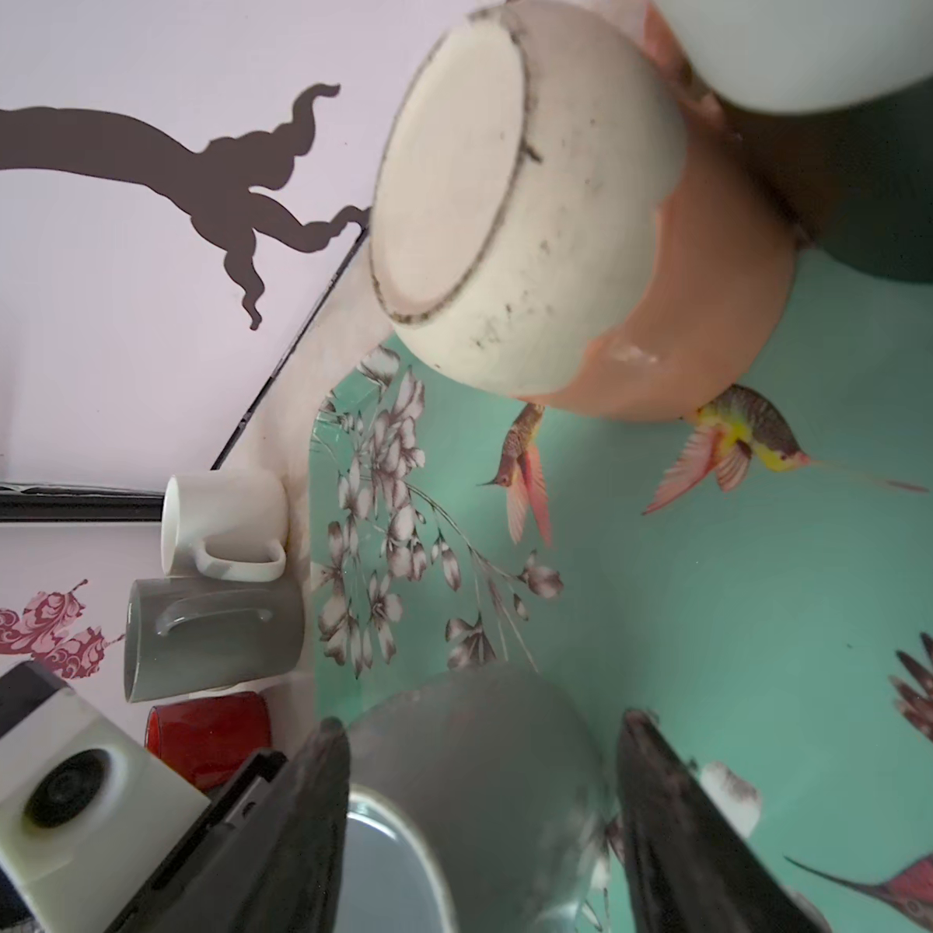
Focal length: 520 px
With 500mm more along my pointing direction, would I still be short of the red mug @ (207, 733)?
No
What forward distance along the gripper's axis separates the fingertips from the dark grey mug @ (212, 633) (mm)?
About 223mm
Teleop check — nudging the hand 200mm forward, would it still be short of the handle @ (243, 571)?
Yes
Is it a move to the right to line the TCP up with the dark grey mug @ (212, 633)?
No
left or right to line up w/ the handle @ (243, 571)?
Left
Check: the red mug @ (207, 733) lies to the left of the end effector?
Yes
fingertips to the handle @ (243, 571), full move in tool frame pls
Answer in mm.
190mm to the left, 178mm down, 265mm forward
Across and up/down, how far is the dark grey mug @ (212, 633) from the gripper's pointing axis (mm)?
199mm to the left, 197mm down
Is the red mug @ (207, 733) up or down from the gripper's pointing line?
Down
